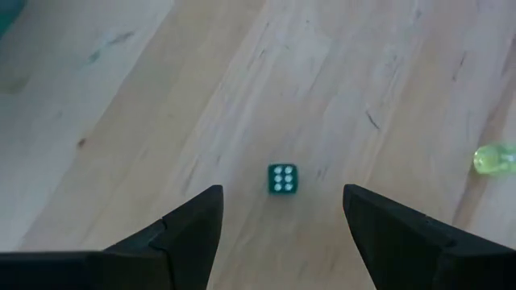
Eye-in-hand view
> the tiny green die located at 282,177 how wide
1.4 centimeters
